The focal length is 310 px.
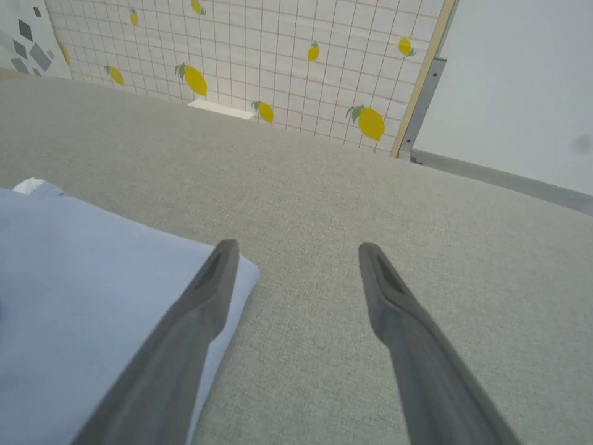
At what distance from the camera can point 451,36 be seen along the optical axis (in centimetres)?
86.5

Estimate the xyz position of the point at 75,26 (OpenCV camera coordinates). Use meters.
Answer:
(-0.761, -0.677, 1.002)

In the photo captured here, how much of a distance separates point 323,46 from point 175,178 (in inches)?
26.54

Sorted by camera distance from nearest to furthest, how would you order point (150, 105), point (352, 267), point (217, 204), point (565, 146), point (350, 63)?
1. point (352, 267)
2. point (217, 204)
3. point (150, 105)
4. point (350, 63)
5. point (565, 146)

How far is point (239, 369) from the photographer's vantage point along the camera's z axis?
20.4 cm

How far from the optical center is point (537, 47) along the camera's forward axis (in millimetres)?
817

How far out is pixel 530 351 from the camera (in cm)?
23.6

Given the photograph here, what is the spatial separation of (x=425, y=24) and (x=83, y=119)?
0.749m

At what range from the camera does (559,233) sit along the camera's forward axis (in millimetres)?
361

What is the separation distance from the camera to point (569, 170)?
98.1 cm

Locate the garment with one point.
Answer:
[34,283]

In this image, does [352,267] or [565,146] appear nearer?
[352,267]

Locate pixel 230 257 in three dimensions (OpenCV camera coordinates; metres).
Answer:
(-0.021, 0.011, 0.099)

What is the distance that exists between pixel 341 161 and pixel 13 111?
0.475m

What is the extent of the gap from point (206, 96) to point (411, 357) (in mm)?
1104

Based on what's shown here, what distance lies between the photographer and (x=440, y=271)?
0.929ft

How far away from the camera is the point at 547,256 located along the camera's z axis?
1.061ft

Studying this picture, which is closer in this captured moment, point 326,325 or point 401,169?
point 326,325
